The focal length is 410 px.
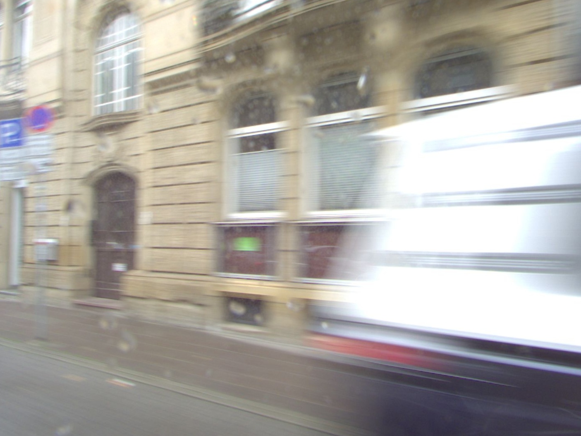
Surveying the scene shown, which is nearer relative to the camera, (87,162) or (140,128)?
(140,128)

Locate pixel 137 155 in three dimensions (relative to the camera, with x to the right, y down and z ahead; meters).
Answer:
(-2.88, -1.12, 7.46)

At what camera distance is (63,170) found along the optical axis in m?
8.29

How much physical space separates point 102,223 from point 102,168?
1.14 m

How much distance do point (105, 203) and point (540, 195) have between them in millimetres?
8658

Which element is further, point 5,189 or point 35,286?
point 5,189

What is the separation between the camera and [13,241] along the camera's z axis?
957cm

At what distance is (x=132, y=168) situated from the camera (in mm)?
7592

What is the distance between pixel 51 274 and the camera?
8108mm

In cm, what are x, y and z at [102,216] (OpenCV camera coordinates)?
(-404, -2, 848)

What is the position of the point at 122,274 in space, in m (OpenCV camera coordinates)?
(-3.36, 1.07, 7.85)

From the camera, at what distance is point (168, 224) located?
6.79 metres

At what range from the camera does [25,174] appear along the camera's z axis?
19.2ft

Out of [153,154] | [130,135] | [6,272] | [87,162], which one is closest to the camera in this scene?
[153,154]

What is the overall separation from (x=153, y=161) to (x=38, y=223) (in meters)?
3.72

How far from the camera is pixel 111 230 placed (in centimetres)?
799

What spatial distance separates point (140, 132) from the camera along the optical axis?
7.44m

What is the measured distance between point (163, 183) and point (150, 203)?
1.49 ft

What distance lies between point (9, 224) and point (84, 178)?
10.00 ft

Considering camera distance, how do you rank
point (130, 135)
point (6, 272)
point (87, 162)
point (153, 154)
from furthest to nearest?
point (6, 272) → point (87, 162) → point (130, 135) → point (153, 154)

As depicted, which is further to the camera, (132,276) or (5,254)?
(5,254)

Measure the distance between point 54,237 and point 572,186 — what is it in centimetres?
909

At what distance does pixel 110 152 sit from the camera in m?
7.79
